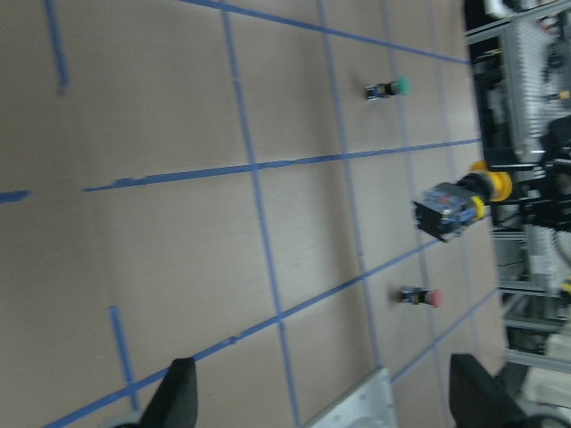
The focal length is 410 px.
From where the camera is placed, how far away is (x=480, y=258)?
1263mm

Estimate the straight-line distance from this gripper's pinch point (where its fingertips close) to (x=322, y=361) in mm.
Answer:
612

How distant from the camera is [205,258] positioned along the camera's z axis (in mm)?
571

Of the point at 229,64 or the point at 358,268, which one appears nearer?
the point at 229,64

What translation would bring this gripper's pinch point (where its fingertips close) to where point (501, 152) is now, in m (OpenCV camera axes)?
(0.212, -0.125, 0.274)

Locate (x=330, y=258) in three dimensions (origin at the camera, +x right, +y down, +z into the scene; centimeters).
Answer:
(7.8, 7.8, 76.1)

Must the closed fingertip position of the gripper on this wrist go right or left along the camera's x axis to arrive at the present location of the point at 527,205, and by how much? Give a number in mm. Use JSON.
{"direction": "right", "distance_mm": 244}

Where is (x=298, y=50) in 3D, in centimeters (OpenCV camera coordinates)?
(1.8, -28.8, 72.0)

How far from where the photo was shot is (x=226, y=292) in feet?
1.95

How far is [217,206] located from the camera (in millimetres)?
587

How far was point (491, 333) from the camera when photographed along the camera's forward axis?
1.29m

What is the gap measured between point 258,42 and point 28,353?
52.3cm

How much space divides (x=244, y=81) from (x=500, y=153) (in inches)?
14.84

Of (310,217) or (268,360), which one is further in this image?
(310,217)

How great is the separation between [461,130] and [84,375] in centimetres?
112.9

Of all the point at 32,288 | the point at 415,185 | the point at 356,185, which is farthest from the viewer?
the point at 415,185

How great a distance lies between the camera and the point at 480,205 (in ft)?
1.45

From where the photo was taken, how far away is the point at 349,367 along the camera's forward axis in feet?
2.59

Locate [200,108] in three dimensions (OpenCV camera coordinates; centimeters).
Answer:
(-12.1, -14.9, 57.2)

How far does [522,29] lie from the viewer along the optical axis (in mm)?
1749

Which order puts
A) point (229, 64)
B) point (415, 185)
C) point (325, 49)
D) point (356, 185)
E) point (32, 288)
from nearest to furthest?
1. point (32, 288)
2. point (229, 64)
3. point (325, 49)
4. point (356, 185)
5. point (415, 185)

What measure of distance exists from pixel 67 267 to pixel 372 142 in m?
0.63

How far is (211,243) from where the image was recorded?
579 mm

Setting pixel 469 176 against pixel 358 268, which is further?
pixel 358 268

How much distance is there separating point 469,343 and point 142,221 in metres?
1.03

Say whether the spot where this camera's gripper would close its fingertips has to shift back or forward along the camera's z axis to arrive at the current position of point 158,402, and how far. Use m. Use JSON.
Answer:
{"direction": "back", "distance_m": 0.045}

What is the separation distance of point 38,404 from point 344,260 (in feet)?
1.74
